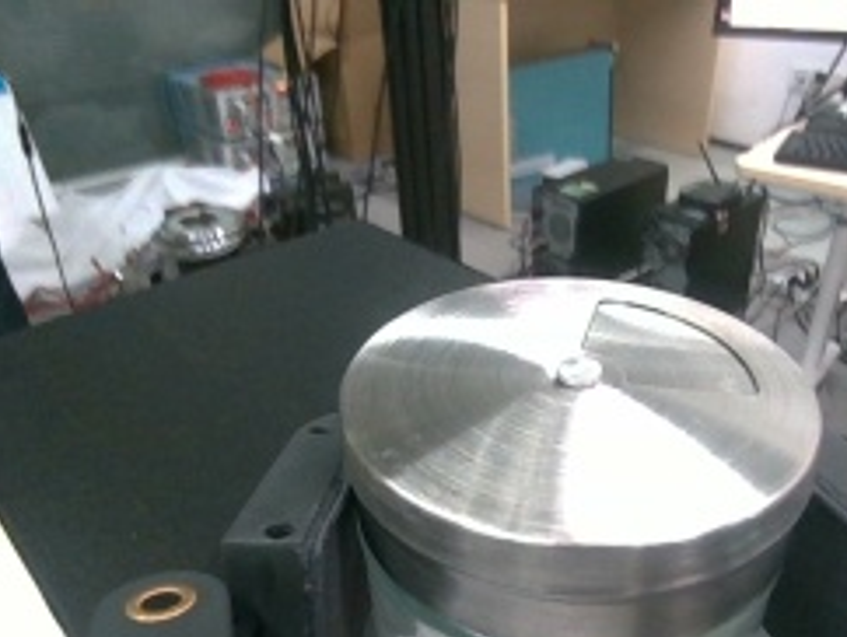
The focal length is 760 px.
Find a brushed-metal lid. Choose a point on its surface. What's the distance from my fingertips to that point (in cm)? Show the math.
Where the fingertips would meet: pixel (545, 463), depth ≈ 11.2 cm
Brushed-metal lid: pixel (582, 439), depth ≈ 7.9 cm
Forward = object depth − fingertip depth = 7.9 − 11.2 = -3.3 cm
Right of the fingertips ≈ 0.1 cm
Down from the fingertips ≈ -0.4 cm
Straight-line distance = √(forward² + right² + down²) = √((-3.3)² + 0.1² + (-0.4)²) = 3.3 cm
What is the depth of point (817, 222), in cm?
273.9
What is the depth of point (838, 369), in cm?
195.4
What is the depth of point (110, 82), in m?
3.042
